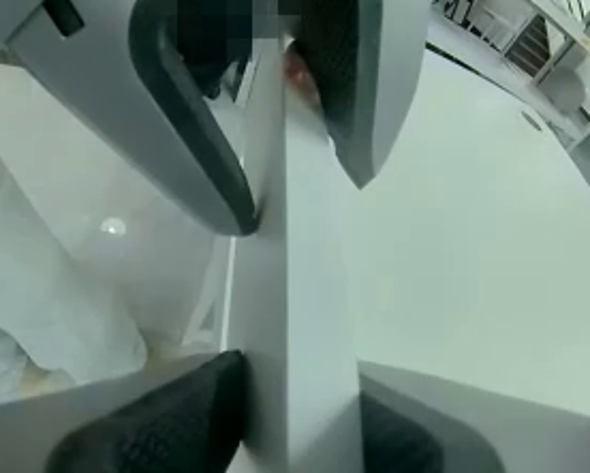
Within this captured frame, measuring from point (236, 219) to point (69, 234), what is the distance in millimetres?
1013

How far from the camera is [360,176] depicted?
0.11m

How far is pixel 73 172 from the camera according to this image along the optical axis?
0.96 m

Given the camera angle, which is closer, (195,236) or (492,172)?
(492,172)

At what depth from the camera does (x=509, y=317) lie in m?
0.24

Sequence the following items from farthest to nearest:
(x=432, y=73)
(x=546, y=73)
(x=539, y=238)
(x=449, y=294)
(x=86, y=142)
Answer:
1. (x=546, y=73)
2. (x=86, y=142)
3. (x=432, y=73)
4. (x=539, y=238)
5. (x=449, y=294)

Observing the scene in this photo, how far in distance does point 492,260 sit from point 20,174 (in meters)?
1.28

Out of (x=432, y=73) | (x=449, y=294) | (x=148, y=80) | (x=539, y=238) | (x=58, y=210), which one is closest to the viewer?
(x=148, y=80)

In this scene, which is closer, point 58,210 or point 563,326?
point 563,326

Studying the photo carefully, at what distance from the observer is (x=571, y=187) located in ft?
1.53

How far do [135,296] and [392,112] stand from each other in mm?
940

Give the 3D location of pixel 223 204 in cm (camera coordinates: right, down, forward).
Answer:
(-2.3, -1.0, 10.3)

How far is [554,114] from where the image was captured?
1527mm

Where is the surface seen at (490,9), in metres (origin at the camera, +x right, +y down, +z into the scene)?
(2.429, -2.651, 3.000)

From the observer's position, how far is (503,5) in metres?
2.91

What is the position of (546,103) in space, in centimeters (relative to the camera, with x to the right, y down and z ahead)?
(149.6, -73.1, 153.5)

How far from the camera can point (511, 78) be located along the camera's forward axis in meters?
1.41

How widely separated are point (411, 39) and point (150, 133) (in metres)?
0.08

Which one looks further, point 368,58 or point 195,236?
point 195,236

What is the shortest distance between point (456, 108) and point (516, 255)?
0.24 meters

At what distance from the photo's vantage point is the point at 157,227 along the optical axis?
995 millimetres

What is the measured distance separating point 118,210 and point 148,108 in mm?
1037

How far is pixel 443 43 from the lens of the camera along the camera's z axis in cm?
120.3
